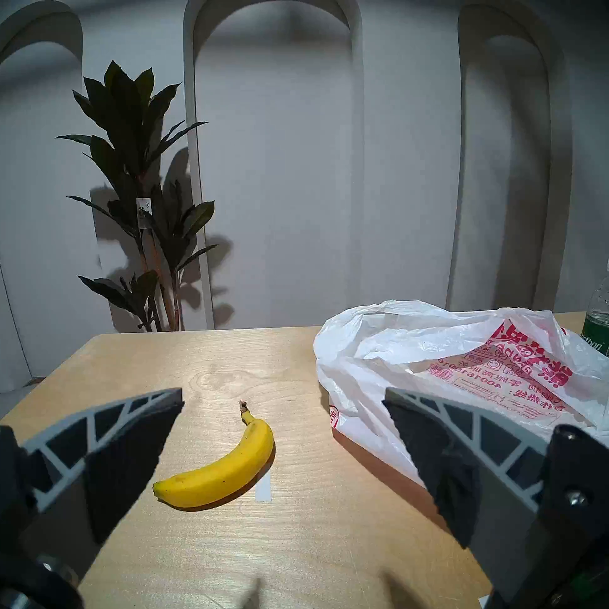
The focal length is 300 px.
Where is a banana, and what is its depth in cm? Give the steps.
Pixel: (218, 468)
Edges: (177, 508), (266, 422)
Size in pixels = sqrt((266 - 177)^2 + (508 - 422)^2) = 124 px
True size ≈ 11.3 cm
Depth = focal length * true size / size in pixels = 300 * 11.3 / 124 = 27.3 cm
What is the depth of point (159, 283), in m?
1.405
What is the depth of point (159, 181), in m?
1.329
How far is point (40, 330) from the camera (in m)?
1.722
